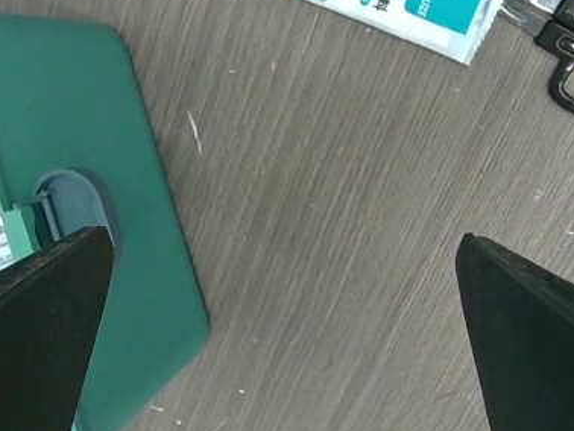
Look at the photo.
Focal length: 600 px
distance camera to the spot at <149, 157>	33.6 cm.
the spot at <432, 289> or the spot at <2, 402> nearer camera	The spot at <2, 402>.
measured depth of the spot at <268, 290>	34.6 cm.
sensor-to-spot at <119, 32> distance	34.0 cm.
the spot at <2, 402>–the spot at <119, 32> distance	28.4 cm.
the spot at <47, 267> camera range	11.4 cm.
